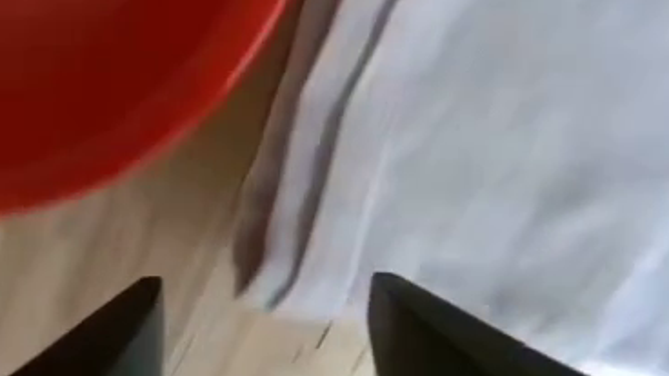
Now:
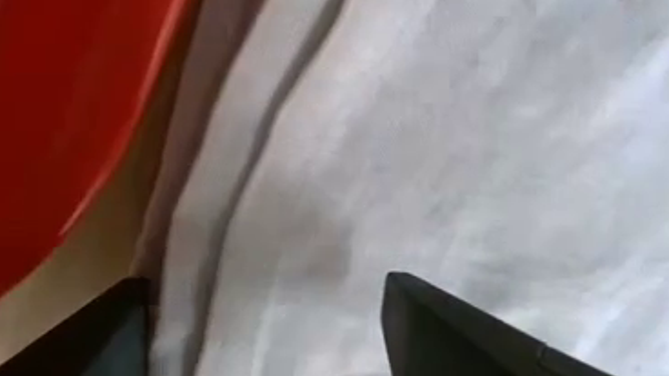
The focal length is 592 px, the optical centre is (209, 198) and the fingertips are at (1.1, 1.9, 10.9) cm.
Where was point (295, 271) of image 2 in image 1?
[397, 155]
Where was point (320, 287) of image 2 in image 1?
[419, 172]
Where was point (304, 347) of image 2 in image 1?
[402, 226]
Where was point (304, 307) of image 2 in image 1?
[404, 189]
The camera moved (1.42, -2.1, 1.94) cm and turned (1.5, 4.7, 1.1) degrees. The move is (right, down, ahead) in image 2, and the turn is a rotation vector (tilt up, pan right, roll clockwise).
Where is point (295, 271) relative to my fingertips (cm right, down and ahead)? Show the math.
Same point in image 1: (397, 155)
Lens distortion: small
Without the rotation = (397, 155) rotated by (-1.5, -4.7, -1.1) degrees = (344, 168)
Parallax in y = 168 - 271 = -103 px
Pixels from centre = 168 - 198 = -30 px
Depth = (focal length * move down - pixels from centre * move ahead) / parallax = (592 * (-2.1) - (-30) * 1.94) / (-103) = (-1243.2 - (-58.2)) / (-103) = -1185 / (-103) = 11.5 cm
Right of the camera = (x - centre x) * depth / focal length = (295 - 209) * 11.5 / 592 = 1.7 cm
Down from the camera = (y - centre y) * depth / focal length = (271 - 198) * 11.5 / 592 = 1.4 cm
From the fingertips = (right, down, depth) - fingertips = (1.7, 1.4, 11.5) - (1.1, 1.9, 10.9) = (0.6, -0.5, 0.6) cm
Between the fingers? maybe
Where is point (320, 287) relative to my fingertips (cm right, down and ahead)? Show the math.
Same point in image 1: (419, 172)
Lens distortion: small
Without the rotation = (419, 172) rotated by (-1.5, -4.7, -1.1) degrees = (365, 185)
Parallax in y = 185 - 287 = -102 px
Pixels from centre = 185 - 198 = -13 px
Depth = (focal length * move down - pixels from centre * move ahead) / parallax = (592 * (-2.1) - (-13) * 1.94) / (-102) = (-1243.2 - (-25.22)) / (-102) = -1217.98 / (-102) = 11.9 cm
Right of the camera = (x - centre x) * depth / focal length = (320 - 209) * 11.9 / 592 = 2.2 cm
Down from the camera = (y - centre y) * depth / focal length = (287 - 198) * 11.9 / 592 = 1.8 cm
From the fingertips = (right, down, depth) - fingertips = (2.2, 1.8, 11.9) - (1.1, 1.9, 10.9) = (1.1, -0.1, 1.0) cm
Between the fingers? maybe
